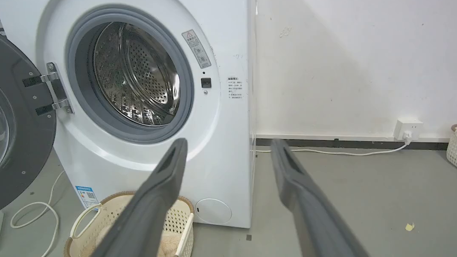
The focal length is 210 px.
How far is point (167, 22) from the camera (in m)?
0.429
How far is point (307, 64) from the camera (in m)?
0.892
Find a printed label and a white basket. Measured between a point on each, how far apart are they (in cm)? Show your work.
Printed label: at (189, 35), depth ≈ 43.2 cm
White basket: at (79, 249), depth ≈ 52.3 cm
Offset across the image ≈ 58.4 cm
Depth offset = 52.3 - 43.2 = 9.1 cm
Total distance = √(offset across the image² + depth offset²) = √(58.4² + 9.1²) = 59.1 cm
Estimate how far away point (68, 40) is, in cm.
49.2
